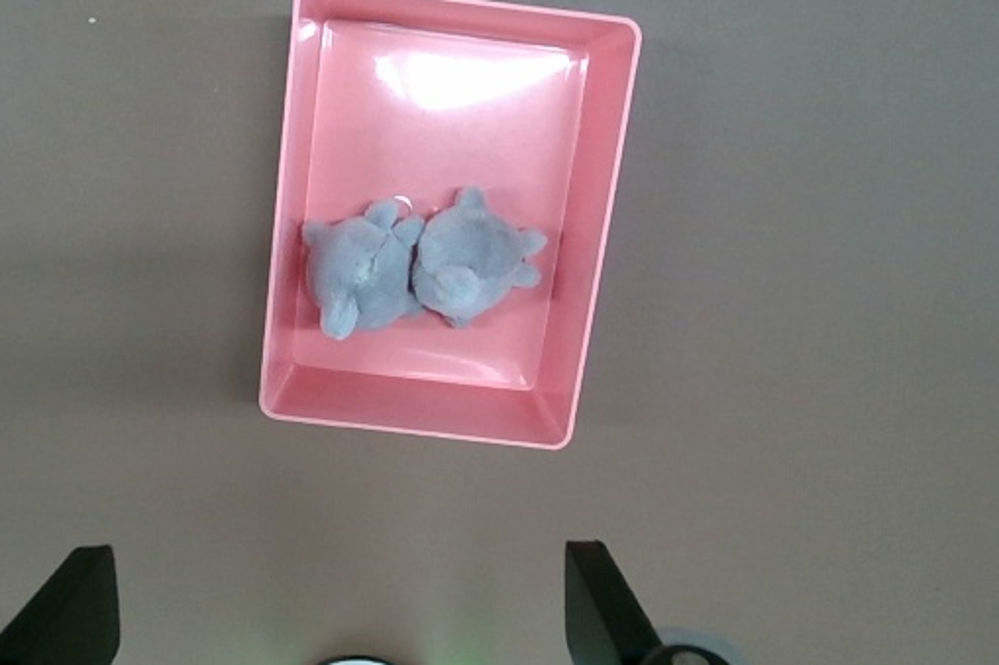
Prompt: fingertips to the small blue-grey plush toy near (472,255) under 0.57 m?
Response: Yes.

